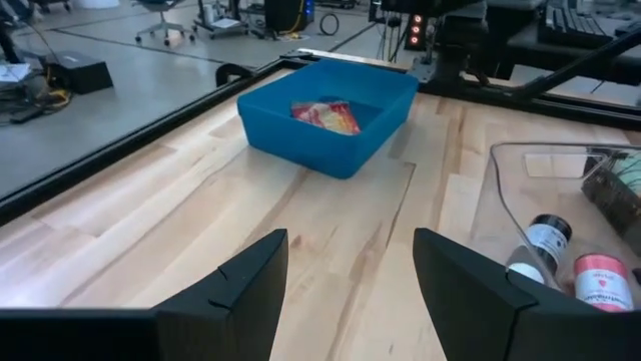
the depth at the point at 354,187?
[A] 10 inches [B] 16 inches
B
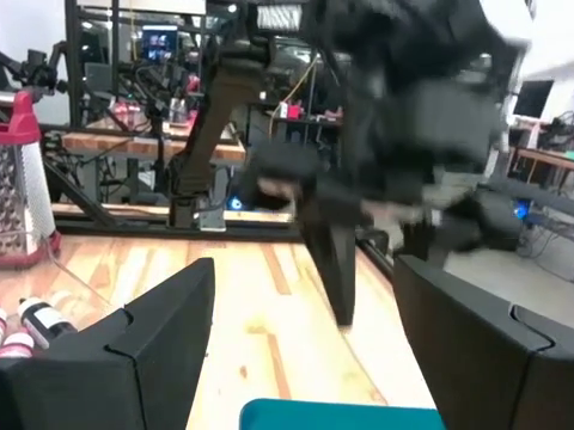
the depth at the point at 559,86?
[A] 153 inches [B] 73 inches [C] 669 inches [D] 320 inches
A
